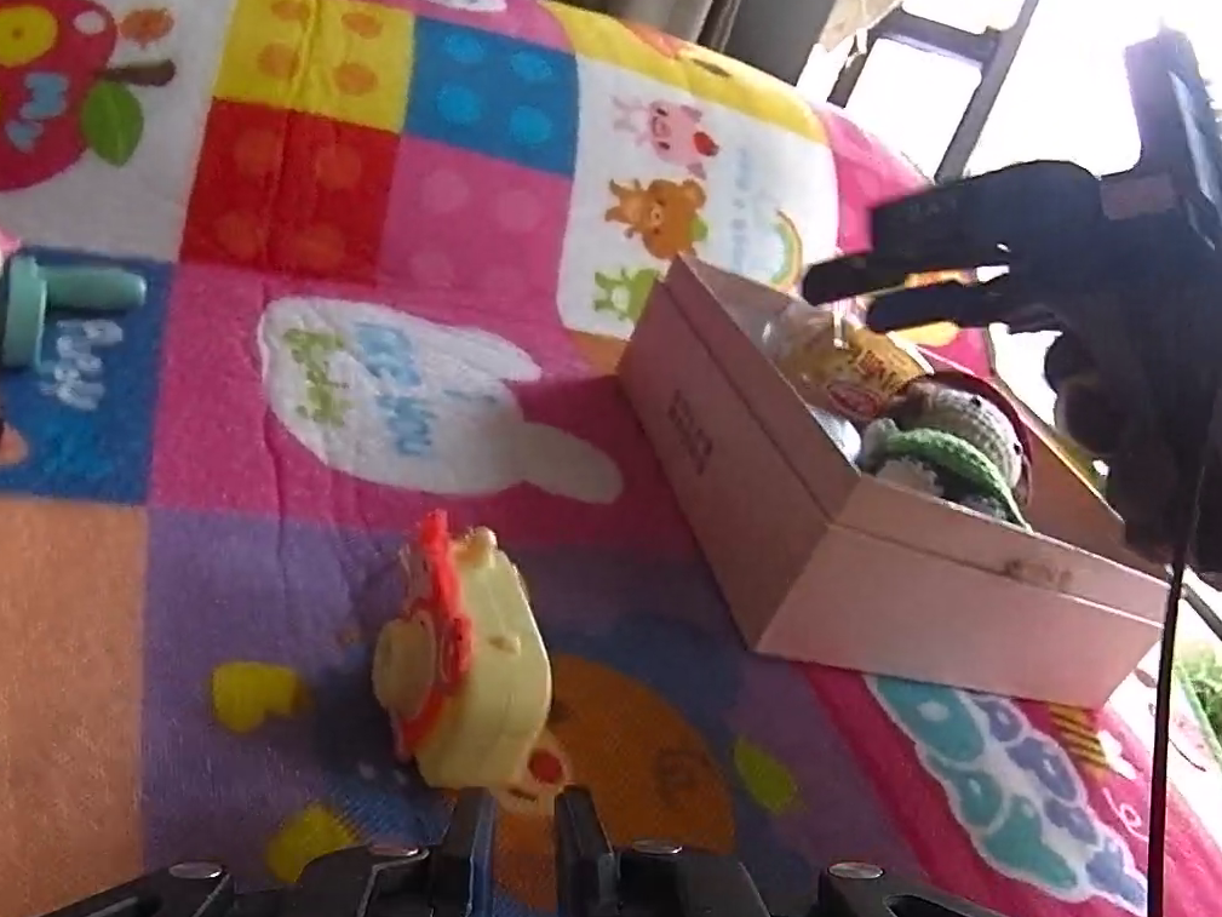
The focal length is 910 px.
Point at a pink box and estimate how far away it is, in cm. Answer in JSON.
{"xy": [836, 567], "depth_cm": 26.3}
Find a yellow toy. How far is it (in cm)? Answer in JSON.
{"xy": [459, 670], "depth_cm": 17.7}
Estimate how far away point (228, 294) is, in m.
0.362
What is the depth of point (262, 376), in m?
0.317
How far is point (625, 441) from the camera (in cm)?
37.5
